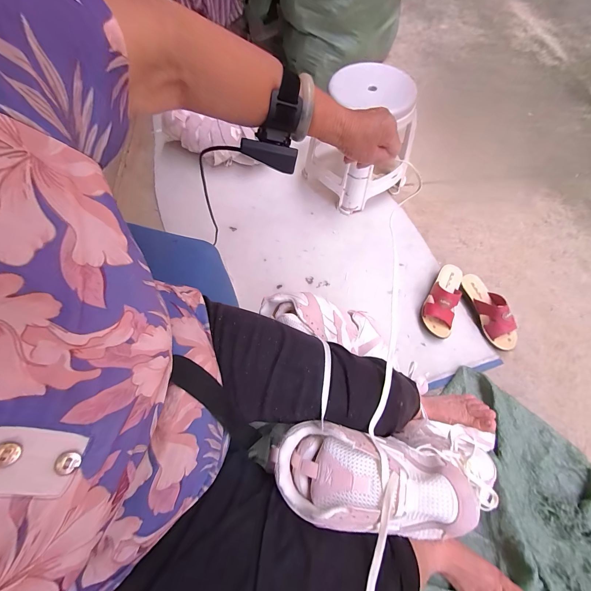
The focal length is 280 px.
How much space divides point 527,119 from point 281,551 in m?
1.698

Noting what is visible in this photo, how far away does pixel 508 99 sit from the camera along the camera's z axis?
1.290m

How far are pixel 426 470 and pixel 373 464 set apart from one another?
2.86 inches

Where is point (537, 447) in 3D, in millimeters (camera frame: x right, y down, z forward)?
(569, 358, 656)

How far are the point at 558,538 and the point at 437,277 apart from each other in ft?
2.039

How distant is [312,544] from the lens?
0.990 feet

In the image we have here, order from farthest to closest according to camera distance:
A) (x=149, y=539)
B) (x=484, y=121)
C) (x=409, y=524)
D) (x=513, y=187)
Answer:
(x=484, y=121) > (x=513, y=187) > (x=409, y=524) > (x=149, y=539)

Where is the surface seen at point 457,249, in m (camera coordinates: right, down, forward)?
(0.525, -0.149, 0.908)

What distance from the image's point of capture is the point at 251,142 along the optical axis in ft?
1.089

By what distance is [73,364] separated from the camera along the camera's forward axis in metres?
0.166

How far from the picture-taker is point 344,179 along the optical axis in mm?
890

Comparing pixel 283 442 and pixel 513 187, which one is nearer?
pixel 283 442

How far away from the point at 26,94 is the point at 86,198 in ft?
0.181

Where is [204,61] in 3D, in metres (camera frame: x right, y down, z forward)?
(-0.085, -0.218, 0.260)

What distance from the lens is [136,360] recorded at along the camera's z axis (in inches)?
8.01

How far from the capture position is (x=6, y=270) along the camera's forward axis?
5.45 inches

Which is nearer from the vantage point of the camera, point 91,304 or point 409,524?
point 91,304

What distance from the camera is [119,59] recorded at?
19.7 cm

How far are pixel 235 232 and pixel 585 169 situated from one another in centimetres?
133.4

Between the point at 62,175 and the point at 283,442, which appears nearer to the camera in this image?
the point at 62,175

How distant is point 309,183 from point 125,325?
0.933m

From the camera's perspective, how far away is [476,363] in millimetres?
749

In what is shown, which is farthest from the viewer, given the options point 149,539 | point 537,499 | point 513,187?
point 513,187
